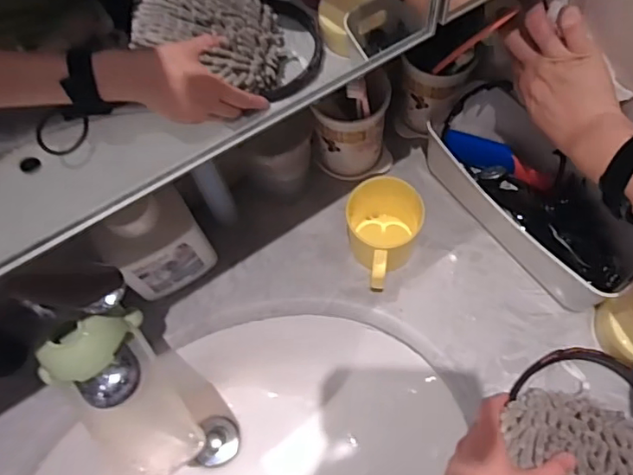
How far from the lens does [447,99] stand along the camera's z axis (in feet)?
1.846

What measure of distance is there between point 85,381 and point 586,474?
16.03 inches

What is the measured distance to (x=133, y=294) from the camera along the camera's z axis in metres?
0.567

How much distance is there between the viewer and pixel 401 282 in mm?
577

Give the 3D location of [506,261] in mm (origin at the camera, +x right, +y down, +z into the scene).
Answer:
(210, 27, 574)

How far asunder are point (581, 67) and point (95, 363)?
44.9 cm

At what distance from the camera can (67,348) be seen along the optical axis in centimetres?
44.5

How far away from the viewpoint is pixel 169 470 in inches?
18.78

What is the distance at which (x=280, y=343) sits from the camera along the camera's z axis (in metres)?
0.675

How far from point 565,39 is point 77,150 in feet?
1.905

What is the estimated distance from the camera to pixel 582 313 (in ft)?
1.781

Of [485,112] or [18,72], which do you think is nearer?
[485,112]

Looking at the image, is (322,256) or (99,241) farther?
(322,256)

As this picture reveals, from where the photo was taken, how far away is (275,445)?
670mm

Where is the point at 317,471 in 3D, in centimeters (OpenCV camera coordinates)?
(0.5, 27.0, 64.2)

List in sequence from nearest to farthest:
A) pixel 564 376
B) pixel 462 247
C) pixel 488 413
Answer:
pixel 488 413
pixel 564 376
pixel 462 247

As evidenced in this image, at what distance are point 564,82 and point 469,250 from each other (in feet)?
0.723

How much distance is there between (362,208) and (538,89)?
0.234 metres

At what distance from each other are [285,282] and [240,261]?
0.054 metres

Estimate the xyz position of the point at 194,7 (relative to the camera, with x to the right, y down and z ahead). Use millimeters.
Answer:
(-140, -269, 648)

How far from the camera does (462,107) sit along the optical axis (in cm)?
59.3

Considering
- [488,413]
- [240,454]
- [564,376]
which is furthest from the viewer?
[240,454]

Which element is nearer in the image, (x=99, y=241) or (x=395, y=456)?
(x=99, y=241)
